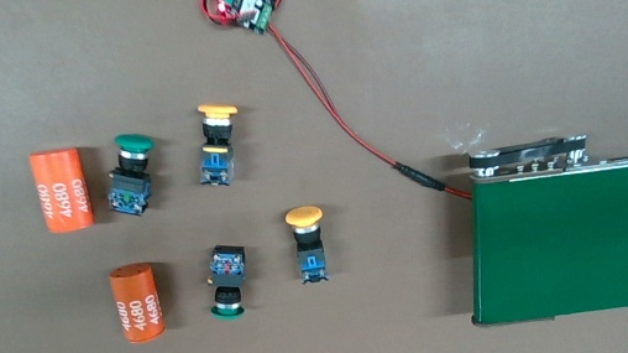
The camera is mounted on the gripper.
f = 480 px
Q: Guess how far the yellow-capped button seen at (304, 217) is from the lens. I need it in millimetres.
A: 497 millimetres
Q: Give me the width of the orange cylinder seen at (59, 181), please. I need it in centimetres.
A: 4.6 centimetres
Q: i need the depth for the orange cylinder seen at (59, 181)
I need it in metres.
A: 0.477 metres
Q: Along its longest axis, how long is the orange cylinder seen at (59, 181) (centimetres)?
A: 8.2 centimetres
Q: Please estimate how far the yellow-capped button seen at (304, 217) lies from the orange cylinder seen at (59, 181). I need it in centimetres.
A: 24.9 centimetres
